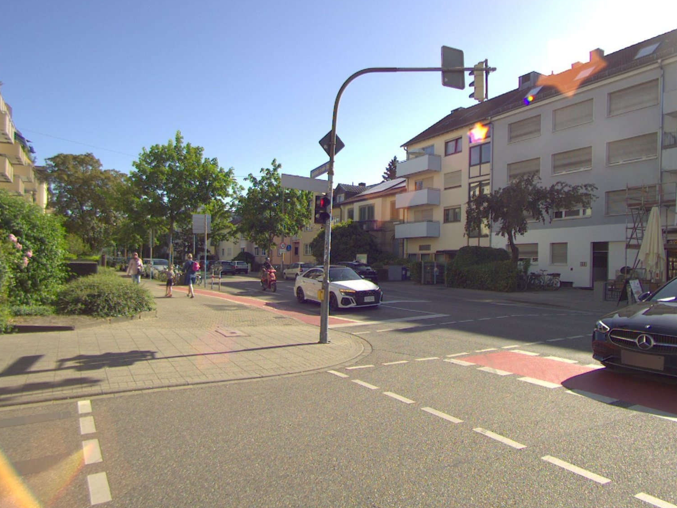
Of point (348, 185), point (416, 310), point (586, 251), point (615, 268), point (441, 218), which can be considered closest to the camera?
point (416, 310)

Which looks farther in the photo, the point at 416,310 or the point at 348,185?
the point at 348,185

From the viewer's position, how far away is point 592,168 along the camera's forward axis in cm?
2758

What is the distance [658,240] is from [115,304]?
73.9ft

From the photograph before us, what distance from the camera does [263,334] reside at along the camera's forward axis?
9211 millimetres

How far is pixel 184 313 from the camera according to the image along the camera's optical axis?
11.8m

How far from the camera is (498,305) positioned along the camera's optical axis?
50.1ft

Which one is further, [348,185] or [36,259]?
[348,185]

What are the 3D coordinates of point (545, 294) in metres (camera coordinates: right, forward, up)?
(9.62, 21.09, -1.82)

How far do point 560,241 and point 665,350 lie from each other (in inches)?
1005

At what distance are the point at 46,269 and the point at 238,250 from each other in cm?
6605

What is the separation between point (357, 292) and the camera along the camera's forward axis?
50.0ft

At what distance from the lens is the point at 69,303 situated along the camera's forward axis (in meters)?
9.98

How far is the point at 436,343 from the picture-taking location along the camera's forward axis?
28.3ft

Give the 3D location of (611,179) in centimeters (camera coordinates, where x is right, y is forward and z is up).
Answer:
(1593, 2664, 415)

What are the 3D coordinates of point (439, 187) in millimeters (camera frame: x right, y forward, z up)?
(8620, 38749, 5478)

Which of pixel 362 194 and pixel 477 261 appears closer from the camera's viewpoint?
pixel 477 261

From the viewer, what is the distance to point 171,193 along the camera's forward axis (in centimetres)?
3094

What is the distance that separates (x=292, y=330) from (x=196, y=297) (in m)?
7.12

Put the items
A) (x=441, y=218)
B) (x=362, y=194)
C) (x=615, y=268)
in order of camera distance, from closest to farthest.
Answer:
(x=615, y=268)
(x=441, y=218)
(x=362, y=194)

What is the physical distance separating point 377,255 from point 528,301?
22.8m

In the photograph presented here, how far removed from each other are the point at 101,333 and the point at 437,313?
8.81m

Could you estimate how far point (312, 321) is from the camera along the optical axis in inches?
472
